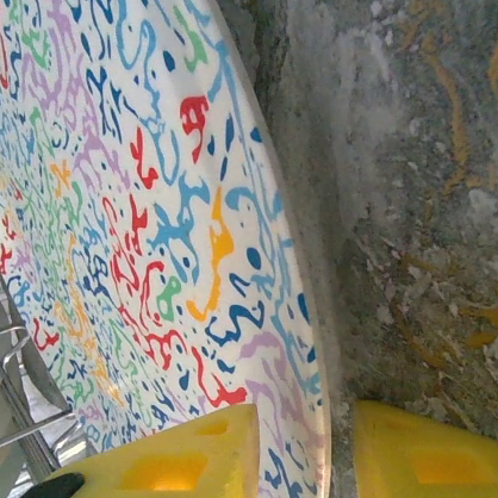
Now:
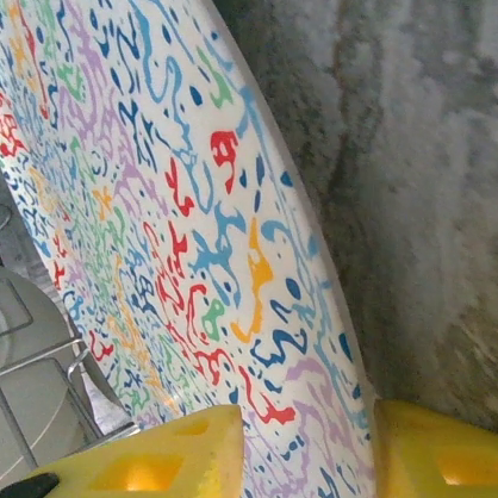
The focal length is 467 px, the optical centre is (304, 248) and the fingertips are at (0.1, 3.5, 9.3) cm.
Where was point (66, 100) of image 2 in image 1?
[29, 68]
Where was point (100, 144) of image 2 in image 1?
[63, 115]
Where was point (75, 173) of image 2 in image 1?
[33, 147]
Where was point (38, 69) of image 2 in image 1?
[1, 35]
